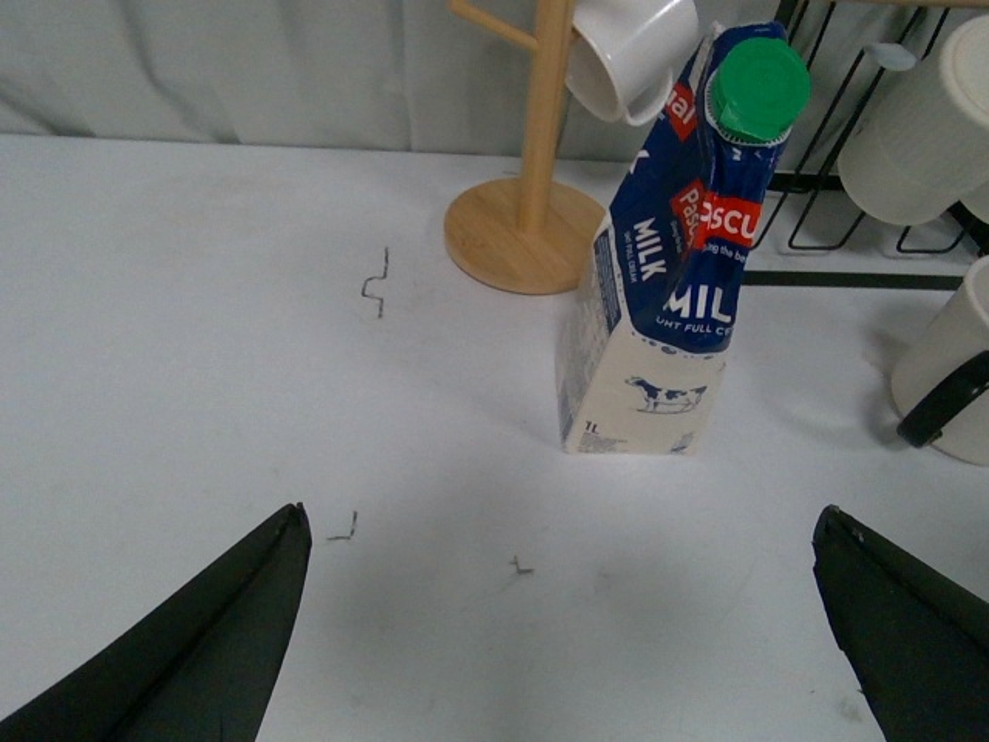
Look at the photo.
pre-approach gripper alignment for the cup at pixel (629, 50) - 6.7 centimetres right, 5.8 centimetres up.
the cup at pixel (629, 50) depth along approach from the jaw tips - 31.0 centimetres.
